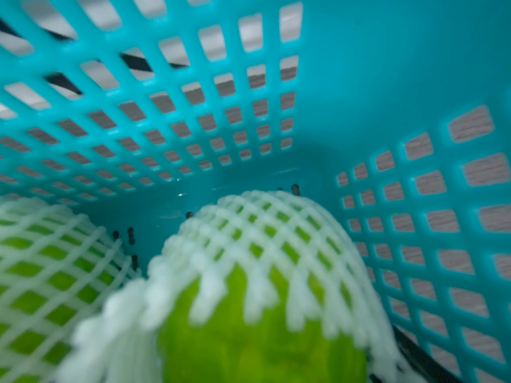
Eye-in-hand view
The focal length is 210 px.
left or right for the teal basket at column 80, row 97
A: left
B: right
A
How far forward until the jaws are level with the teal basket, in centimeters?
1.7 centimetres
